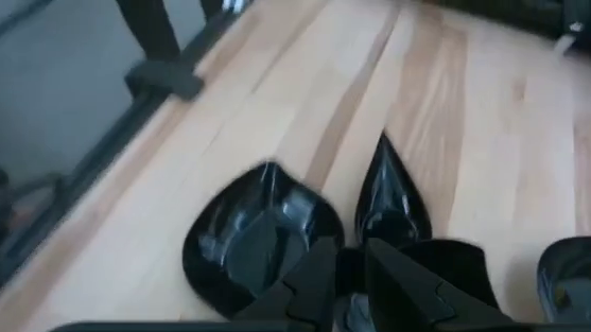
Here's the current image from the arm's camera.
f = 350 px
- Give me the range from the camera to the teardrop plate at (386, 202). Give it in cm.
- 22.7 centimetres.
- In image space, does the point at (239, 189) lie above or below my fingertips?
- Above.
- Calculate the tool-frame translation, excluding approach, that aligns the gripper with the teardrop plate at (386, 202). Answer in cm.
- 3.4 centimetres right / 3.0 centimetres down.
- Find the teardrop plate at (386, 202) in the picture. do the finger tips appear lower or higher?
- Lower.
